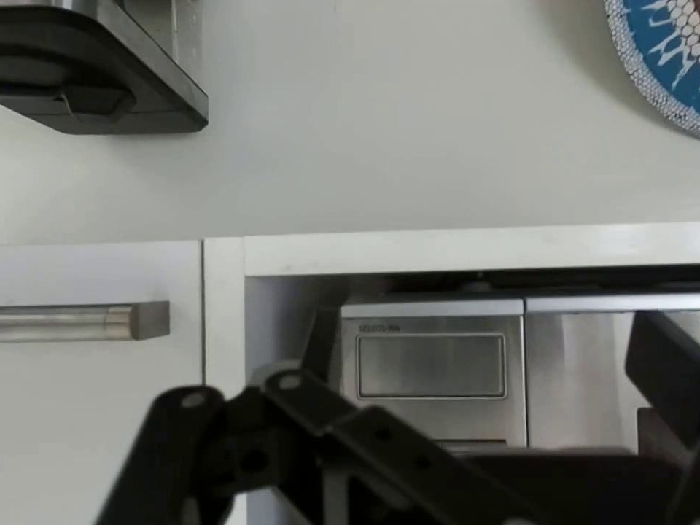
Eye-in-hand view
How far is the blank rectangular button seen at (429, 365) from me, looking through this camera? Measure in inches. 10in.
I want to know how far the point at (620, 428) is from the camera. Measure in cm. 24cm.
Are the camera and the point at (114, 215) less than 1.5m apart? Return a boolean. True
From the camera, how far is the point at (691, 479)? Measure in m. 0.08m.
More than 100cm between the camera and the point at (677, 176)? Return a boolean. False
